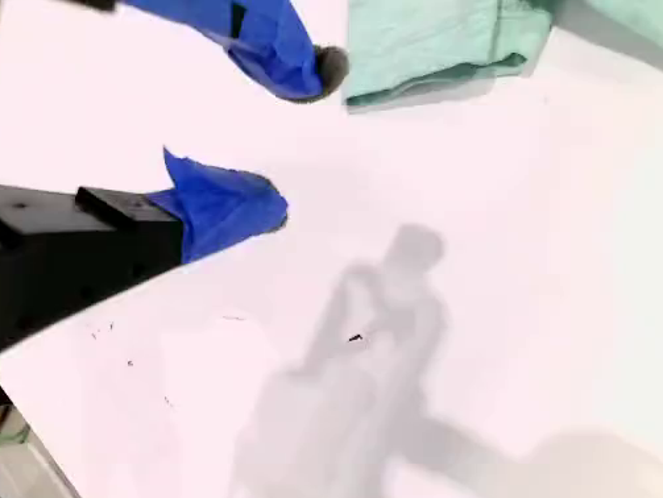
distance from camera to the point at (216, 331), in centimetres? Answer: Around 20.8 centimetres.
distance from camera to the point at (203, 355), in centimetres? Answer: Around 21.0 centimetres.
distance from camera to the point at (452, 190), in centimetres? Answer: Around 15.9 centimetres.
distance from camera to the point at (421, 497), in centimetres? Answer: Around 15.3 centimetres.
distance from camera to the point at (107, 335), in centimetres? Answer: Around 24.4 centimetres.
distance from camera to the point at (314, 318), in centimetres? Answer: Around 18.2 centimetres.
